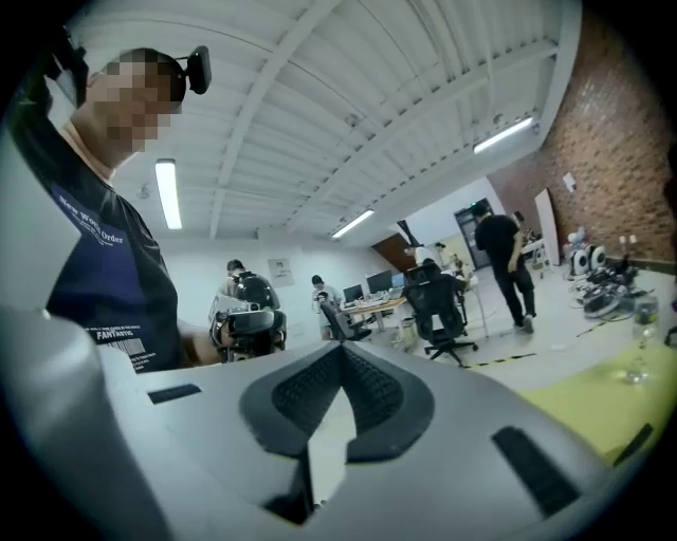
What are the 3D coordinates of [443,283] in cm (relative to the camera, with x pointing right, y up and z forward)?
(97.9, -17.3, 138.2)

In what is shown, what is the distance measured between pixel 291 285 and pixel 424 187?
3.60 meters

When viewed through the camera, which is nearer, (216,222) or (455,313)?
(455,313)

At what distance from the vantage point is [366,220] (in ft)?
13.92

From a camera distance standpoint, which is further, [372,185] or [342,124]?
[372,185]

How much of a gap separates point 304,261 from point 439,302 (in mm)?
2919

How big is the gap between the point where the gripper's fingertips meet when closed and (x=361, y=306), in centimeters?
290.8

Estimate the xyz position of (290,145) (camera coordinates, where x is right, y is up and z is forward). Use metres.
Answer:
(-0.609, 1.431, 1.588)

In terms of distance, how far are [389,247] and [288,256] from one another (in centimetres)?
409.2

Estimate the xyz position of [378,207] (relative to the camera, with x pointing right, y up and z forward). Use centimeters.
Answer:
(86.5, 138.4, 362.9)

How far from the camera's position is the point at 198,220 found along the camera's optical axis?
214.1 cm

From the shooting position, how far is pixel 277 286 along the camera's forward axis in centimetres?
297.7

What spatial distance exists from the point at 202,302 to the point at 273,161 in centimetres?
239.2

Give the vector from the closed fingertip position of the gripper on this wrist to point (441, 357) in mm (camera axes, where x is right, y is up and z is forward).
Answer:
(1203, -1052, 1474)

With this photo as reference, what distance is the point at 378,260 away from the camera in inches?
239.71

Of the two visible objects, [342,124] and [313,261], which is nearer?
[342,124]

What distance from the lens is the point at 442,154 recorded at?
7.635ft

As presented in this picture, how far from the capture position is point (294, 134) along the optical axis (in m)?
1.46

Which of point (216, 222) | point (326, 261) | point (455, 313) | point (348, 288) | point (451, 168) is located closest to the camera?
point (455, 313)

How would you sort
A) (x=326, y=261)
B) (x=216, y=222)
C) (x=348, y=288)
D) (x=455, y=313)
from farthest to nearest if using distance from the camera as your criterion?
(x=326, y=261) → (x=348, y=288) → (x=216, y=222) → (x=455, y=313)

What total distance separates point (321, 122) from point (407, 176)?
217.0 centimetres

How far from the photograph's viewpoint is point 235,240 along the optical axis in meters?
2.79

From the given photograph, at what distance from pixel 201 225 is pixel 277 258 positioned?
5.233ft

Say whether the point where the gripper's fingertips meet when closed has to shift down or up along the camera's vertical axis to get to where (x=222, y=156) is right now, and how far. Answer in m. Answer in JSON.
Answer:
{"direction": "up", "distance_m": 1.298}

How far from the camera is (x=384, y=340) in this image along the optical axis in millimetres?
2828

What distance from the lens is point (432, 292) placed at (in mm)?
1442

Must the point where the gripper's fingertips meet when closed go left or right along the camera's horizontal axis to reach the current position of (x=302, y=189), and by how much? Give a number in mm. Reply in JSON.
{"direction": "left", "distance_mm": 655}
